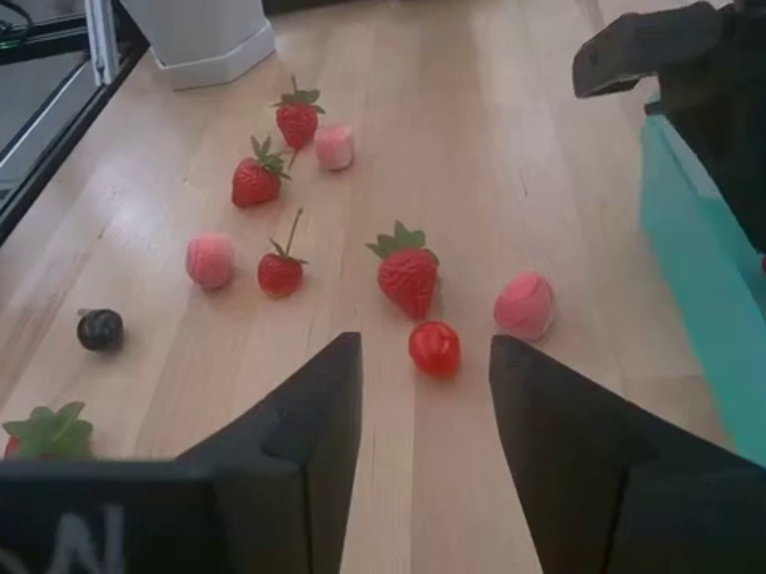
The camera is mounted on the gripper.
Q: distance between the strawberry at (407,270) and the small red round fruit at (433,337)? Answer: 1.6 inches
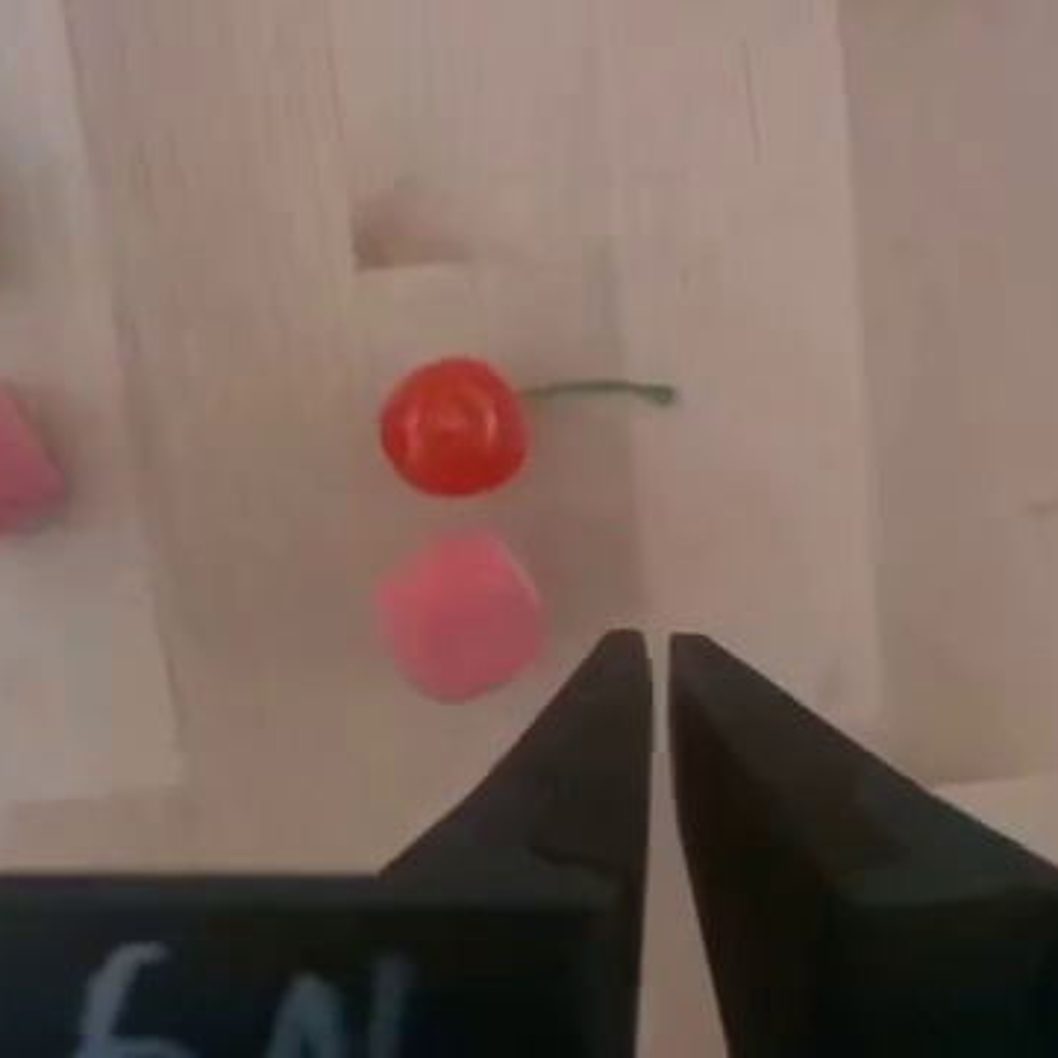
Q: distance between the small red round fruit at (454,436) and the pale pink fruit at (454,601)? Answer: 1.1 inches
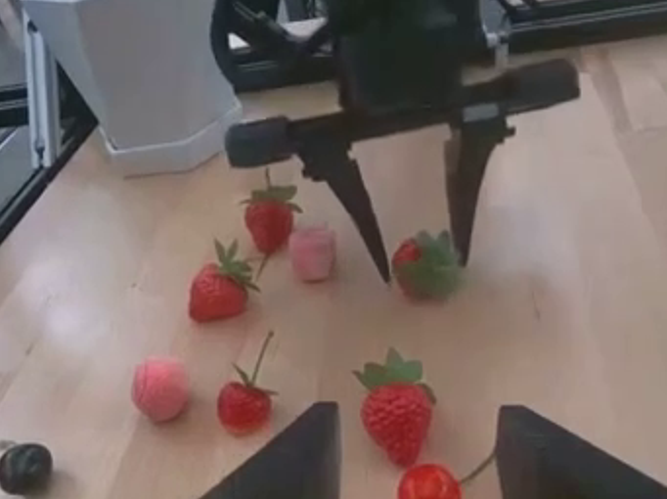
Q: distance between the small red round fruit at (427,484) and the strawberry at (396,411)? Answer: 1.5 inches
